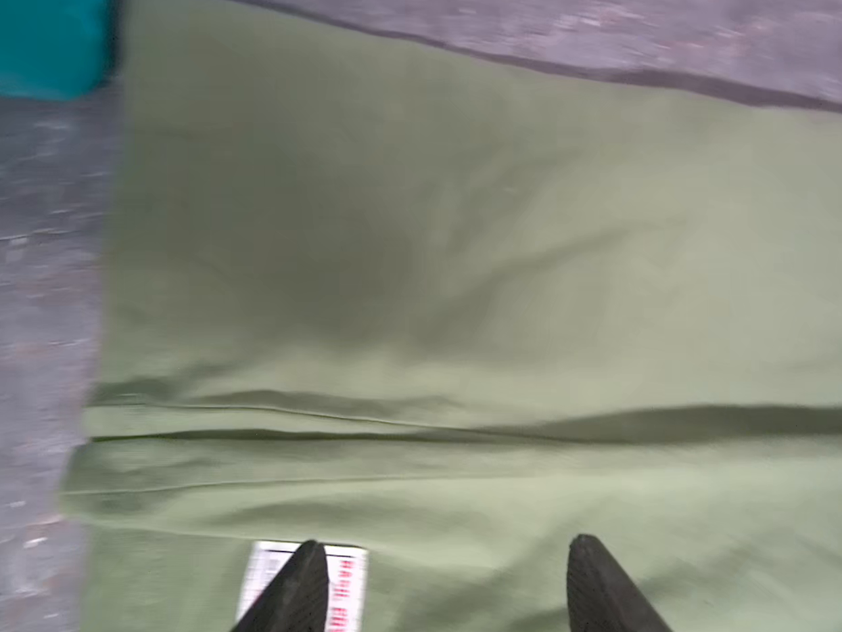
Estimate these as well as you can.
For reaching the green cloth at 496,308, does the teal basket at 13,7 go up or down in the picture? -> Down.
quick one: does the teal basket at 13,7 move right or left to get to the green cloth at 496,308? -> Right.
Which is it for the green cloth at 496,308 to reach the teal basket at 13,7: farther from the camera, or closer to it? -> Closer.
